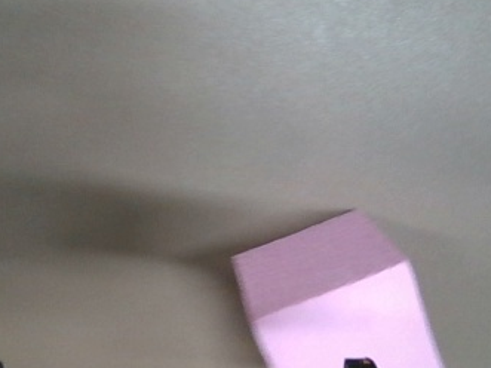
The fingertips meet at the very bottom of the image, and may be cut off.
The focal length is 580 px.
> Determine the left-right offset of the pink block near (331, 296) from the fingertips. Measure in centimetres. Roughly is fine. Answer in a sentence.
With respect to the gripper tips, the lateral displacement of the pink block near (331, 296) is 5 centimetres right.
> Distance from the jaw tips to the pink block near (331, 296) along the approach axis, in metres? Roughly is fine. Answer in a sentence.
The approach depth from the fingertips to the pink block near (331, 296) is about 0.04 metres.
